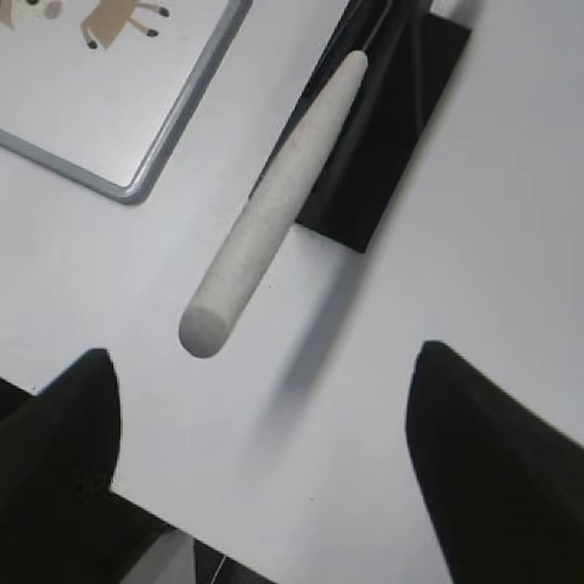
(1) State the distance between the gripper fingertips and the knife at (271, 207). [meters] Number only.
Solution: 0.101
